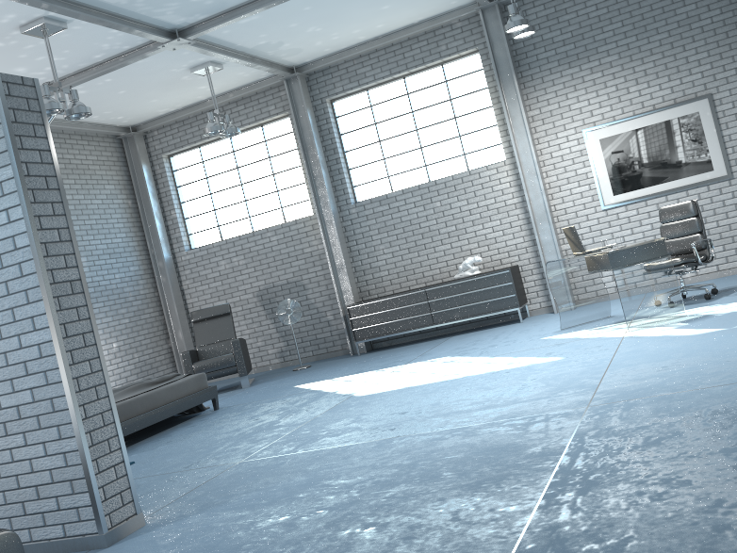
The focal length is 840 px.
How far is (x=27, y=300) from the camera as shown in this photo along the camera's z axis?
14.1ft

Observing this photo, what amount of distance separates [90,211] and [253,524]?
27.7 feet

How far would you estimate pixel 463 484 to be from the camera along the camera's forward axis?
3829mm

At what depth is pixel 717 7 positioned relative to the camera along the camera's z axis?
958cm

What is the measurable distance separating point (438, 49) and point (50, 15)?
5.08 m

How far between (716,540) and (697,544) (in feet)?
0.18

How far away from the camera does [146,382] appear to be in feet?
27.9

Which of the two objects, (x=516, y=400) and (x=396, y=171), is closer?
(x=516, y=400)

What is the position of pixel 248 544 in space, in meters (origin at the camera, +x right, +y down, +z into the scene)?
(-0.53, 1.18, 3.70)

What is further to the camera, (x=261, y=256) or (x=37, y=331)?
(x=261, y=256)

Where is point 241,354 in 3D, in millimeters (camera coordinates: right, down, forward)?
(-1588, 978, 10460)

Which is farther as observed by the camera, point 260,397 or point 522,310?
point 522,310

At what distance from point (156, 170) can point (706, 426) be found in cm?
1019

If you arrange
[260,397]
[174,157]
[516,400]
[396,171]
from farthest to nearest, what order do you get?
[174,157], [396,171], [260,397], [516,400]

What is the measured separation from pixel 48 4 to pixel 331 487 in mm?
4952

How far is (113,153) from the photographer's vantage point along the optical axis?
1225 cm

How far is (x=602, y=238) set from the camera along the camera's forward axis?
1029cm

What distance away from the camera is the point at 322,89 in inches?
451

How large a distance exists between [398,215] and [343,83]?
1.96m

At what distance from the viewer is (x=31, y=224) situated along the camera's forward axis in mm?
4237

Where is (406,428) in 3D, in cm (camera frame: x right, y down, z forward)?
(25, 98, 545)

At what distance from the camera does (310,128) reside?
11.2 metres

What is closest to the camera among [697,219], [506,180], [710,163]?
[697,219]
